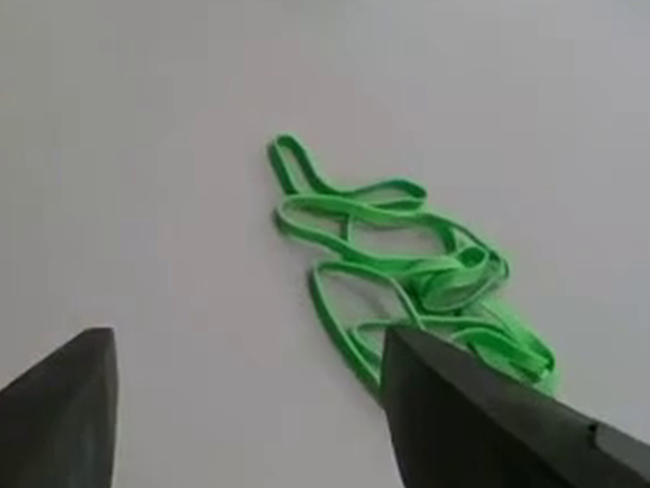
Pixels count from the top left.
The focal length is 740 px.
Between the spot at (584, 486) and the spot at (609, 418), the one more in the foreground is the spot at (584, 486).
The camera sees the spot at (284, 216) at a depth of 307 millimetres.
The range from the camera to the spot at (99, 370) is 86 millimetres.
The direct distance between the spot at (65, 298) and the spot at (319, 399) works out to 98 millimetres.
